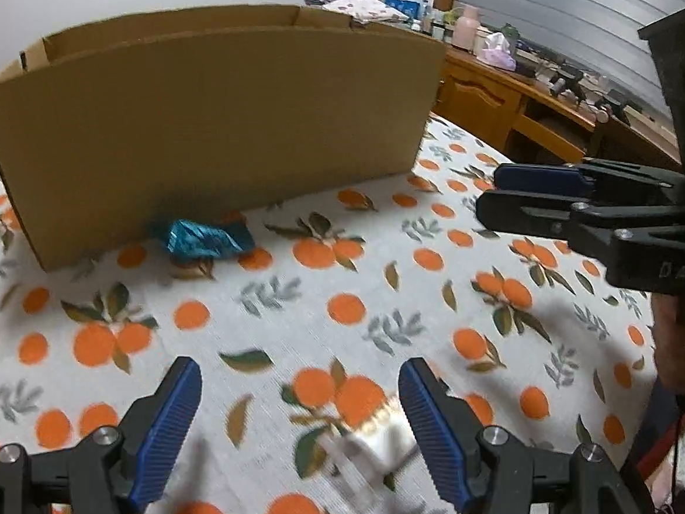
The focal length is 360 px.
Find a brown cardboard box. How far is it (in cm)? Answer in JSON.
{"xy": [211, 116], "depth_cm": 17.8}
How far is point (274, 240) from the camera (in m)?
0.23
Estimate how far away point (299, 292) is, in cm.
19.5
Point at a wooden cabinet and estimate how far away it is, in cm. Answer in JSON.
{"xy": [498, 104], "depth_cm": 112.1}
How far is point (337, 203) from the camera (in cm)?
25.9
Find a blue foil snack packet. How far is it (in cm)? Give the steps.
Pixel: (203, 238)
Edges: (203, 223), (207, 260)
Size in pixels = √((207 − 203)² + (260 − 223)²) = 37 px
Physical size ≈ 2.2 cm
Distance from the camera = focal length × physical size / size in pixels = 360 × 2.2 / 37 = 21.4 cm
